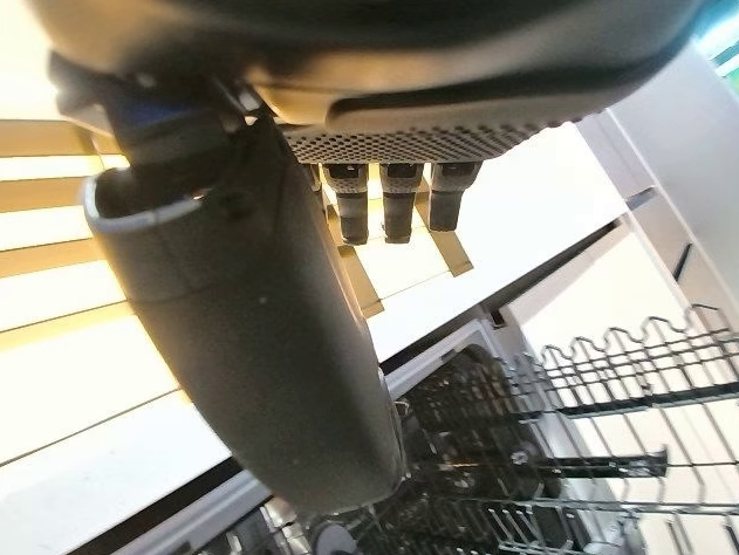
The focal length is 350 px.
<question>At what distance from the camera does the point at [469, 382] appear? Report lengths in centimeters. Answer in JSON.</question>
<answer>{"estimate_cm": 49.8}</answer>
<question>From the point at [265, 480], how far is the point at [223, 372]? Report lengths in centimeters. Answer in JSON.</question>
<answer>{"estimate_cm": 3.2}</answer>
<question>Can you tell how far the point at [265, 480] is from the camera? Report lengths in centimeters. Answer in JSON.</question>
<answer>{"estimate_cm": 7.6}</answer>
<question>closer one? the point at [378, 137] / the point at [190, 216]
Answer in JSON.</question>
<answer>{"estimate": "point at [190, 216]"}</answer>
<question>Who is nearer to the camera, the point at [240, 516] or the point at [223, 372]? Answer in JSON.</question>
<answer>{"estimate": "point at [223, 372]"}</answer>
<question>Estimate how far from the lens the point at [492, 377] is. Report lengths in centimeters. Answer in JSON.</question>
<answer>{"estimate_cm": 49.7}</answer>
<question>How far would I have to move to get from the point at [469, 382] to the point at [240, 516] in a straight line? Report lengths in centimeters. Answer in JSON.</question>
<answer>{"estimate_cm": 34.9}</answer>
<question>Taking depth into account, what's the distance between the point at [378, 137] and the point at [190, 216]? Report lengths in centimeters. Answer in JSON.</question>
<answer>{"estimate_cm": 4.7}</answer>
